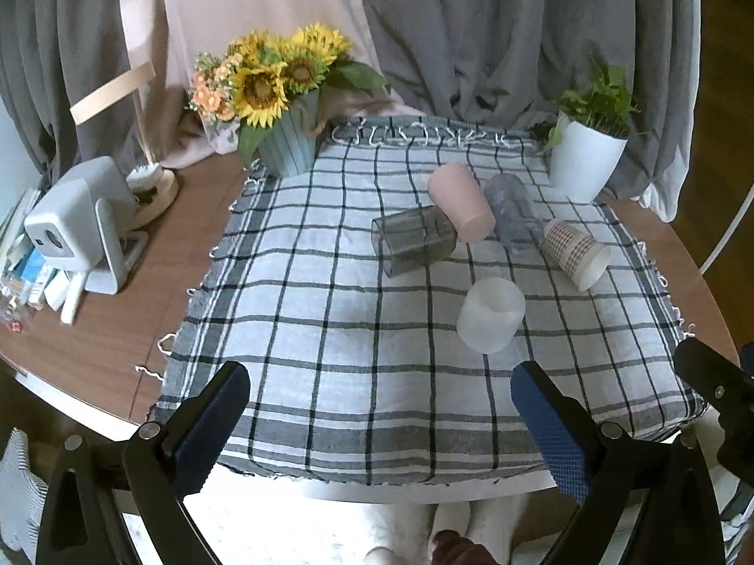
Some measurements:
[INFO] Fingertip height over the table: 184 mm
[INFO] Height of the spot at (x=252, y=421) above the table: 0 mm
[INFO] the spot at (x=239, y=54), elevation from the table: 248 mm
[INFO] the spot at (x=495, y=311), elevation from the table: 61 mm
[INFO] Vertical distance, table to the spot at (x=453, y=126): 38 mm
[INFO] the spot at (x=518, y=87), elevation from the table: 155 mm
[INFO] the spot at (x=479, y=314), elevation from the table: 54 mm
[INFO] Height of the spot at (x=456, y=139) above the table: 17 mm
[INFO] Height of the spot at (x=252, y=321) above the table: 0 mm
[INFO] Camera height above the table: 306 mm
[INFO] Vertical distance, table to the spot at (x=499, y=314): 60 mm
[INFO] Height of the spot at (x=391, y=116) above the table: 49 mm
